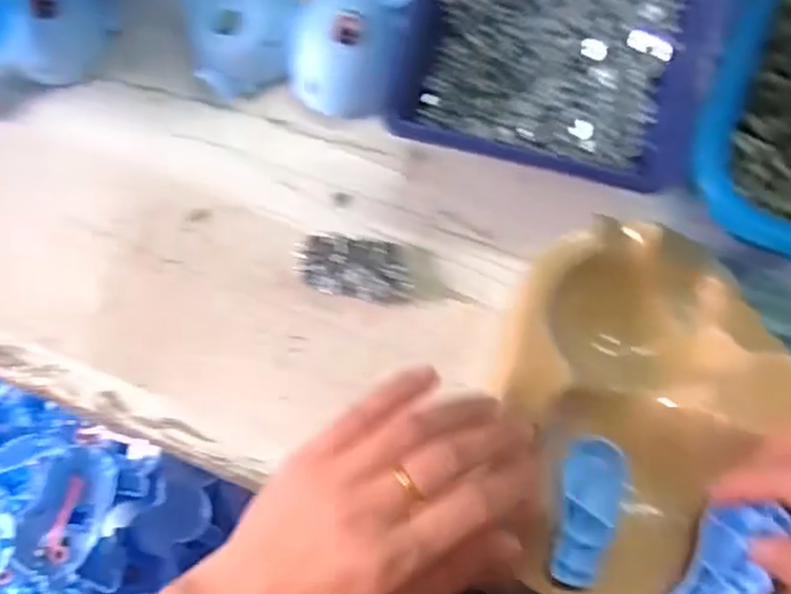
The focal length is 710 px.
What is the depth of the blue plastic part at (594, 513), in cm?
32.5
